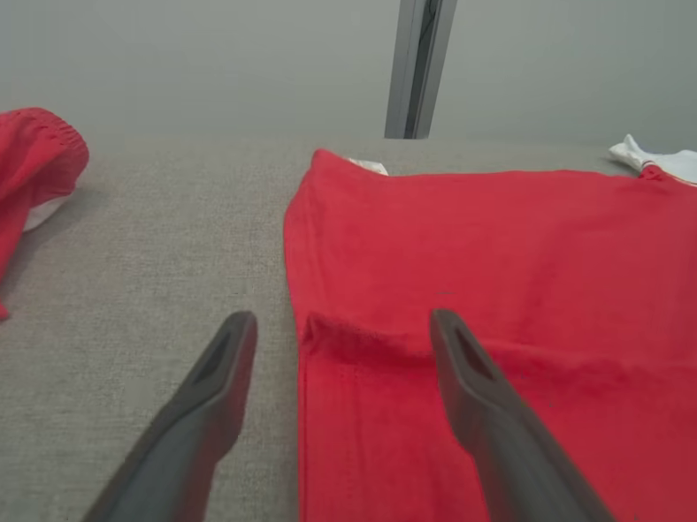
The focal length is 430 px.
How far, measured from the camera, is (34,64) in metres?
0.56

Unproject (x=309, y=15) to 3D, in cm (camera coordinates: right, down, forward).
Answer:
(-4.8, -30.5, 55.3)

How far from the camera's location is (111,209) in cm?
25.1

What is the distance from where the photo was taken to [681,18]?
0.57 m

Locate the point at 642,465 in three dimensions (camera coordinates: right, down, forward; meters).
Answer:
(0.102, 0.071, 0.141)

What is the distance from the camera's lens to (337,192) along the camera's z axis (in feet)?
0.83

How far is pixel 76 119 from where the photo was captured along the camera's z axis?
612 mm

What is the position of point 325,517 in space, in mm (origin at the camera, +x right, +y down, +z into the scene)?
(-7, 75, 121)

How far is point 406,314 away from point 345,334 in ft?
0.12

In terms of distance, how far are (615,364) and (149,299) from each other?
20.0 centimetres

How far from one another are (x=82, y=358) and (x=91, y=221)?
0.10m

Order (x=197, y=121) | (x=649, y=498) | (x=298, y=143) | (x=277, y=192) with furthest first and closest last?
(x=197, y=121) → (x=298, y=143) → (x=277, y=192) → (x=649, y=498)

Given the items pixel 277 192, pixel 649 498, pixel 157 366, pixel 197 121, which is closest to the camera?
pixel 649 498

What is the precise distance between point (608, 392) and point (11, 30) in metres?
0.72

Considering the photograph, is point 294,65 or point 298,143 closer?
point 298,143

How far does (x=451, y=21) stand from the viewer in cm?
57.6

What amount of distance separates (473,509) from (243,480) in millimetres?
73

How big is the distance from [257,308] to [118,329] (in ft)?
0.19

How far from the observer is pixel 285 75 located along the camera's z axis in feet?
1.96

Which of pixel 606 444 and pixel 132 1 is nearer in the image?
pixel 606 444

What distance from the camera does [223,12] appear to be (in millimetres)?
545

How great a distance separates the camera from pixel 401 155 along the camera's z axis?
341mm

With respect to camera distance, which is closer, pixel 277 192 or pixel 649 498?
pixel 649 498
